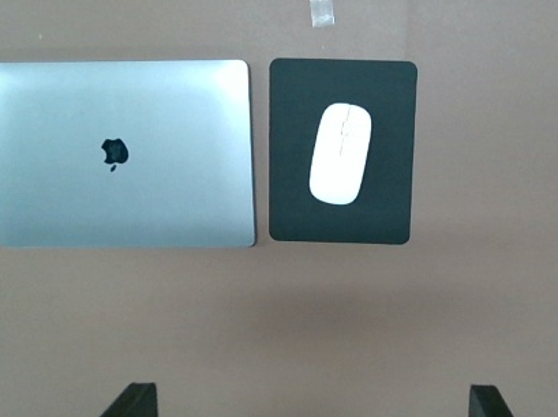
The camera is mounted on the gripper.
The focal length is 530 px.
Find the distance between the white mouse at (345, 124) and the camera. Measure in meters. 0.588 m
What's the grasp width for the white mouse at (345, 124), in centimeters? 6.0 cm
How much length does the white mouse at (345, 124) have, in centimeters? 11.3 cm
